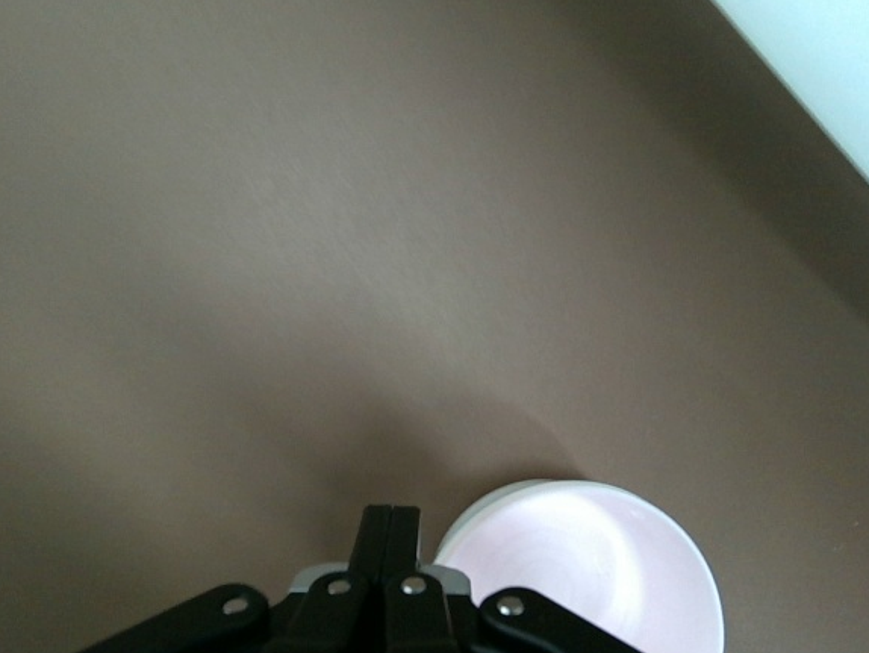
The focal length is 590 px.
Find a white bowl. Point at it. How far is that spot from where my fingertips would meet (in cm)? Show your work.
Where the fingertips would meet: at (390, 540), depth: about 16.4 cm
White bowl: at (585, 543), depth: about 24.7 cm
Ahead = object depth - fingertip depth = 24.7 - 16.4 = 8.3 cm
Right of the fingertips: about 7.7 cm
Down from the fingertips: about 3.3 cm
Straight-line distance = sqrt(ahead^2 + right^2 + down^2) = sqrt(8.3^2 + 7.7^2 + 3.3^2) = 11.8 cm
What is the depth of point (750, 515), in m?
0.272
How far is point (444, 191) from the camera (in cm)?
25.5
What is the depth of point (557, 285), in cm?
26.1
